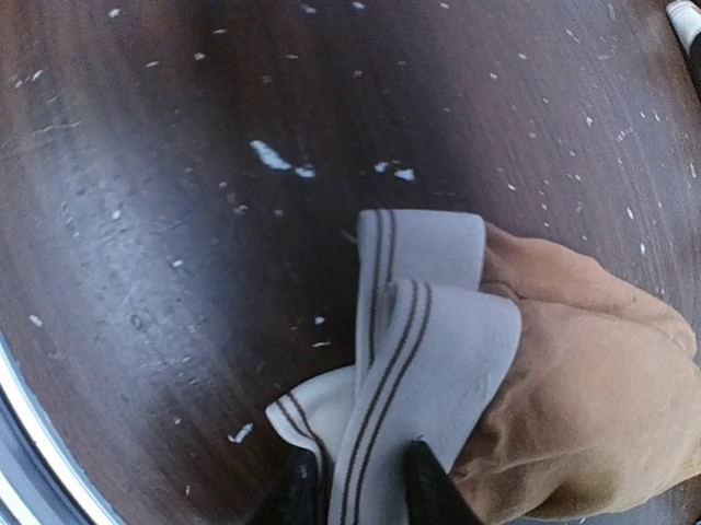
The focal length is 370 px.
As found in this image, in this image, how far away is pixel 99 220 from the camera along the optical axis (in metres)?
0.080

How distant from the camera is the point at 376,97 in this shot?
3.90 inches

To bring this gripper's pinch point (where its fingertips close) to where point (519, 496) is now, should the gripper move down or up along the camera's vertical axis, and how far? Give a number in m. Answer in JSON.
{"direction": "down", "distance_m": 0.019}

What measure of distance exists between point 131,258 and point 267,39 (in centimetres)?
7.0

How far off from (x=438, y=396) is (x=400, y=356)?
0.014 meters

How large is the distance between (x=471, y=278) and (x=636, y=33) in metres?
0.193

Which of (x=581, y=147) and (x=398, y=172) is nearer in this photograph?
(x=398, y=172)

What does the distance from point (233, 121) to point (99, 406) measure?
0.281 feet

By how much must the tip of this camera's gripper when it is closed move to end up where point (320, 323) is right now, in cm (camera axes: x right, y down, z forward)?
(-1.1, -3.8, 0.4)

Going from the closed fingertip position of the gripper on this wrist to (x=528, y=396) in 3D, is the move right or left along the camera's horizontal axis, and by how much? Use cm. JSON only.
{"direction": "right", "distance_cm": 4.7}

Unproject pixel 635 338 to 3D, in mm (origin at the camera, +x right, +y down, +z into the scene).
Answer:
(100, 28, 104)

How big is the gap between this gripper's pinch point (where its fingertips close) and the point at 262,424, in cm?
2.9

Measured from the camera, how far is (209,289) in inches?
3.47

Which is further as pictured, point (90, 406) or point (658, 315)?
point (658, 315)

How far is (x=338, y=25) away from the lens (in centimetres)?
9.6

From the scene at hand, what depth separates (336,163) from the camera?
96mm

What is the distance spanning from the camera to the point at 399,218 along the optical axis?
9.2 centimetres

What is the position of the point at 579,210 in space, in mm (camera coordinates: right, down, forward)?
(85, -19, 122)

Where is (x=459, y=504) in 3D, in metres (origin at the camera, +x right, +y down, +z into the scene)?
(0.021, 0.049, 0.061)

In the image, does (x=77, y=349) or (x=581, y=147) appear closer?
(x=77, y=349)

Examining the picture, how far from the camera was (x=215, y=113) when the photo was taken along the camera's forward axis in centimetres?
8.7

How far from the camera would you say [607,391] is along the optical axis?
9.6cm

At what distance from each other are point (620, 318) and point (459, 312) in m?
0.079

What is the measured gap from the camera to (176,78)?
3.30 inches

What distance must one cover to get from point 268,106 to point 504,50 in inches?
3.41
